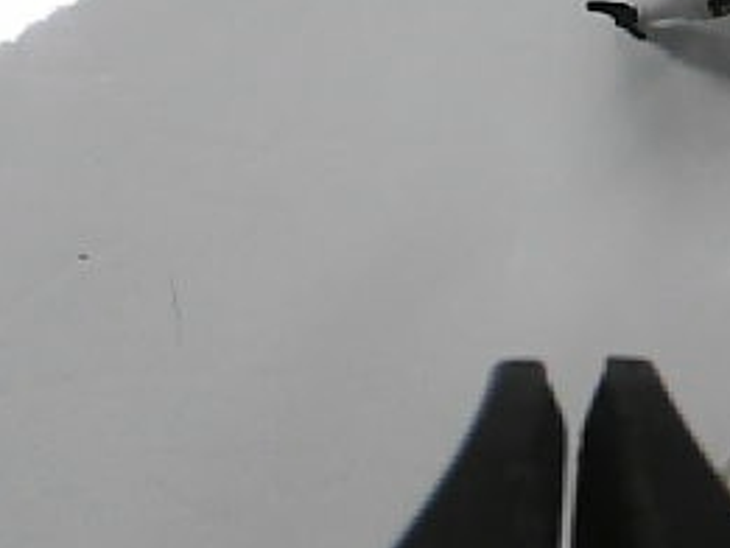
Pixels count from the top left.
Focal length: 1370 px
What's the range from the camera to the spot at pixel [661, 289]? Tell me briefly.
From the viewpoint of this photo, the spot at pixel [661, 289] is 15.2 in away.
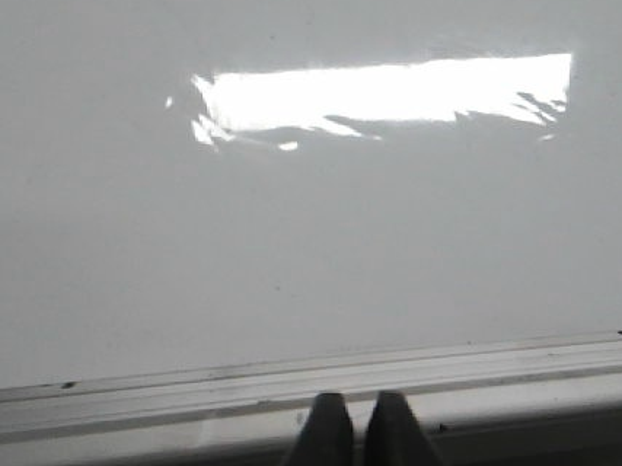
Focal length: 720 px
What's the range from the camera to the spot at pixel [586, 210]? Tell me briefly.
From the viewpoint of this photo, the spot at pixel [586, 210] is 8.0 in away.
